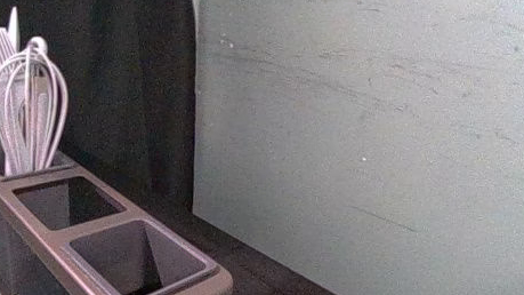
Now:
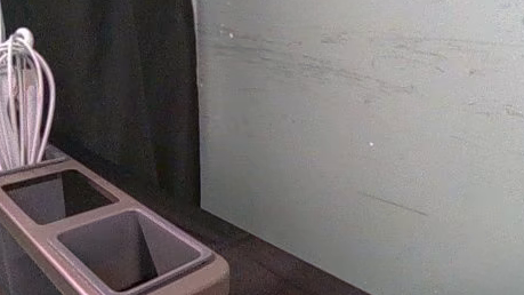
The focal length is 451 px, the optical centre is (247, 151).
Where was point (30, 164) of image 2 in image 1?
[39, 169]
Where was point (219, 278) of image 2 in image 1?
[224, 289]
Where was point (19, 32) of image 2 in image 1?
[34, 41]
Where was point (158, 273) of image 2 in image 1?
[162, 281]
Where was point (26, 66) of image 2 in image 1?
[40, 74]
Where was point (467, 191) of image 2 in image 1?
[454, 210]
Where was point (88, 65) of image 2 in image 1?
[88, 68]
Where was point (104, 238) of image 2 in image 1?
[112, 245]
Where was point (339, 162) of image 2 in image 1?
[331, 175]
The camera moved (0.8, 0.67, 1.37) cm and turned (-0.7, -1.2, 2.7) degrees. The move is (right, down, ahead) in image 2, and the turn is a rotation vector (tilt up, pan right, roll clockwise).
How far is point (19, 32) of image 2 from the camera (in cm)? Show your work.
Same point in image 1: (34, 41)
Lens distortion: small
Corrected for the turn = (34, 41) rotated by (0.7, 1.2, -2.7) degrees = (40, 46)
Parallax in x = 40 - 19 = 21 px
Pixels from centre = 40 - 247 = -207 px
Depth = (focal length * move right - pixels from centre * move ahead) / parallax = (451 * 0.8 - (-207) * 1.37) / 21 = (360.8 - (-283.59)) / 21 = 644.39 / 21 = 30.7 cm
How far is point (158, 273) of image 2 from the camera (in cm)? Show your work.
Same point in image 1: (162, 281)
Lens distortion: small
Corrected for the turn = (162, 281) rotated by (0.7, 1.2, -2.7) degrees = (178, 278)
Parallax in x = 178 - 158 = 20 px
Pixels from centre = 178 - 247 = -69 px
Depth = (focal length * move right - pixels from centre * move ahead) / parallax = (451 * 0.8 - (-69) * 1.37) / 20 = (360.8 - (-94.53)) / 20 = 455.33 / 20 = 22.8 cm
